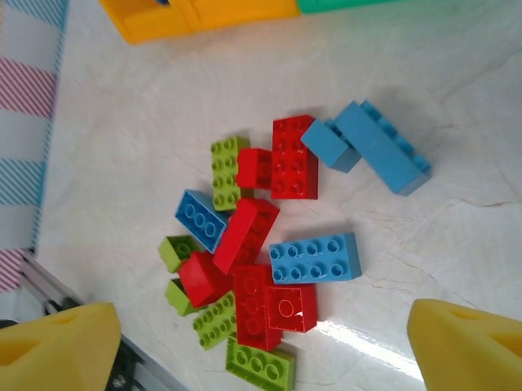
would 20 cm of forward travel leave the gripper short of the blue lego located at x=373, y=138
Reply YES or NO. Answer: NO
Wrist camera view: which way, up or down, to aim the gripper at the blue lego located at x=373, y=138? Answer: Up
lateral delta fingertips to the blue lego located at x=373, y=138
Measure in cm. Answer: Right by 7 cm
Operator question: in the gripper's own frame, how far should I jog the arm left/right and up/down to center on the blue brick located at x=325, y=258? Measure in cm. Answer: Right by 5 cm / down by 7 cm
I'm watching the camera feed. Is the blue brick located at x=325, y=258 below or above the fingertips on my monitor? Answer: Above
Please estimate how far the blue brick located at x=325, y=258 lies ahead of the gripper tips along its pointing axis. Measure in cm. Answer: 11 cm
